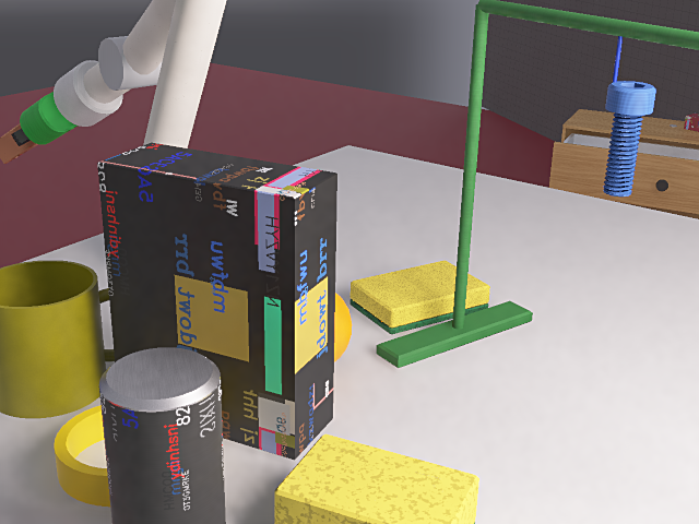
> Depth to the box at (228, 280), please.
About 60.8 centimetres
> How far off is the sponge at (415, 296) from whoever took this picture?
About 83.5 centimetres
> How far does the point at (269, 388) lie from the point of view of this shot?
About 62.5 centimetres
